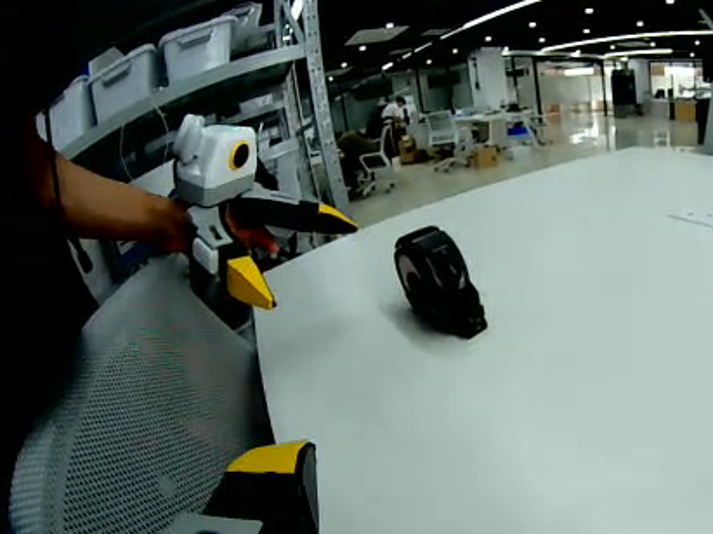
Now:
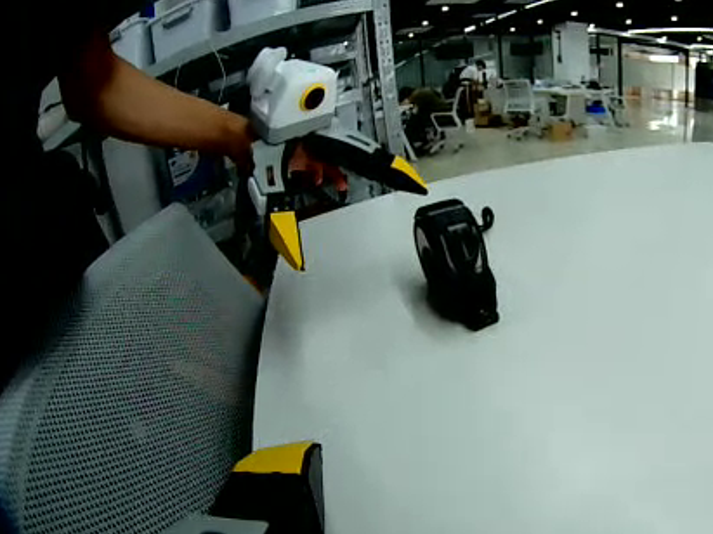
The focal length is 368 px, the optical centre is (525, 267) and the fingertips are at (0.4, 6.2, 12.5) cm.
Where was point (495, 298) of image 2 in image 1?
[482, 307]
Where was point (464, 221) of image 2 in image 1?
[444, 242]
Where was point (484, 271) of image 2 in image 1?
[466, 286]
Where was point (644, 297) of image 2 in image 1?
[607, 288]
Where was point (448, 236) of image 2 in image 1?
[433, 258]
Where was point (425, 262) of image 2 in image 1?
[410, 286]
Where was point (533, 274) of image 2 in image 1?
[504, 287]
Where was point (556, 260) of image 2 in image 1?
[522, 271]
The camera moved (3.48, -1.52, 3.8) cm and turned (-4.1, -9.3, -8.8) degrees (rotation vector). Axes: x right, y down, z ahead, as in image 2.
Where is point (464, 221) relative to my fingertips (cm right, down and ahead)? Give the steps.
In image 1: (444, 242)
Lens distortion: small
With the camera's turn undone = (444, 242) rotated by (4.1, 9.3, 8.8) degrees = (511, 209)
Disparity in x = 511 − 464 = 47 px
Pixels from centre = 511 − 525 = -14 px
Depth = (focal length × move right − pixels from centre × move ahead) / disparity = (368 × 3.48 − (-14) × 3.8) / 47 = (1280.64 − (-53.2)) / 47 = 1333.84 / 47 = 28.4 cm
Right of the camera = (x − centre x) × depth / focal length = (464 − 525) × 28.4 / 368 = -4.7 cm
Down from the camera = (y − centre y) × depth / focal length = (221 − 267) × 28.4 / 368 = -3.5 cm
From the fingertips = (right, down, depth) − fingertips = (-4.7, -3.5, 28.4) − (0.4, 6.2, 12.5) = (-5.1, -9.7, 15.9) cm
If I closed now, would that point be between the fingertips? no
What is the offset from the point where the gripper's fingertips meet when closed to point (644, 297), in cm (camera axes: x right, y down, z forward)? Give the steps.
In image 1: (607, 288)
Lens distortion: too large to triangulate
Estimated depth ≈ 30.7 cm
Right of the camera ≈ 10.4 cm
Down from the camera ≈ 2.6 cm
From the fingertips = (right, down, depth) − fingertips = (10.4, 2.6, 30.7) − (0.4, 6.2, 12.5) = (10.0, -3.6, 18.2) cm
If I closed now, would that point be between the fingertips? no
